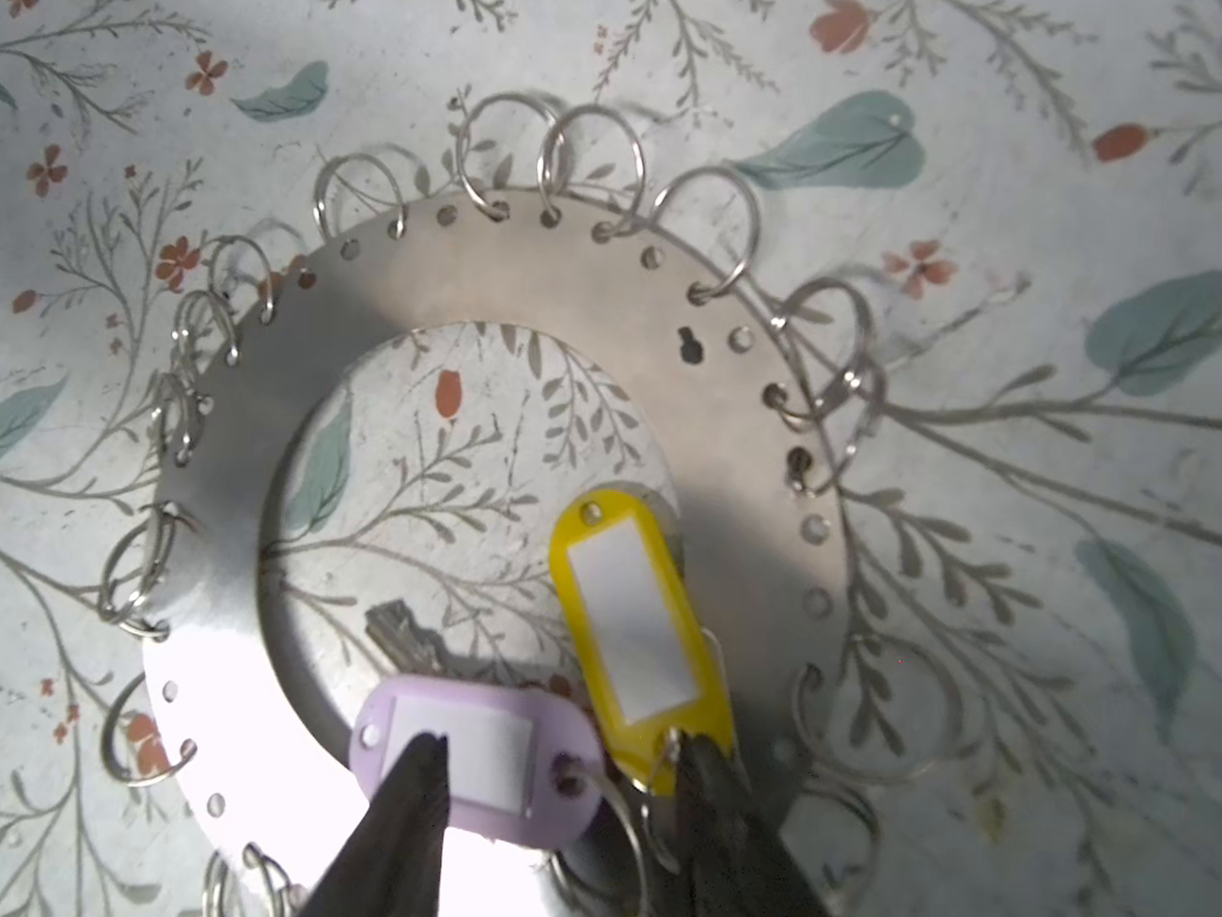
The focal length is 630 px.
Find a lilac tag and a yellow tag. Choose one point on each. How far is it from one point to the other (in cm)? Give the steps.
Lilac tag: pixel (504, 770), depth ≈ 10.9 cm
Yellow tag: pixel (631, 621), depth ≈ 11.2 cm
Offset across the image ≈ 3.2 cm
Depth offset = 11.2 - 10.9 = 0.3 cm
Distance = √(offset across the image² + depth offset²) = √(3.2² + 0.3²) = 3.2 cm
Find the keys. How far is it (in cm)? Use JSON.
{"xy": [400, 631], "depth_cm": 12.7}
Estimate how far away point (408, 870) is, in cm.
7.1
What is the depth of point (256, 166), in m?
0.158
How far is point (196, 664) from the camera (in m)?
0.138
